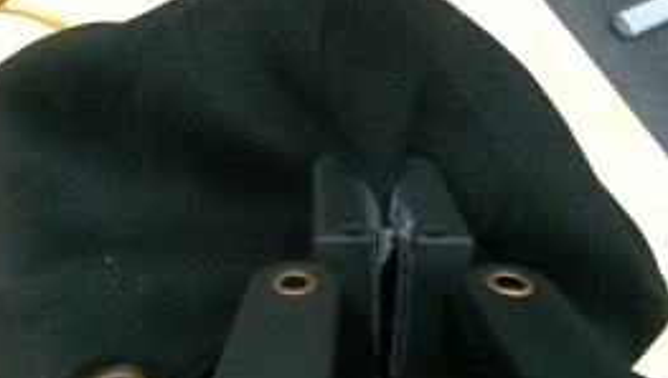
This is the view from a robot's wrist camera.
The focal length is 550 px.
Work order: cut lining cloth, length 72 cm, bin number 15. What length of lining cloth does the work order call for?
The work order calls for a length of 72 cm.

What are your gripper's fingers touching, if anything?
Apparently some black fabric.

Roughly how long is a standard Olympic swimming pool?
50 metres.

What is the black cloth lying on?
The black cloth is lying on a pale, light-coloured surface.

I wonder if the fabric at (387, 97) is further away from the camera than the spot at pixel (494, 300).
yes

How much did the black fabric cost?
Can't tell from the photo.

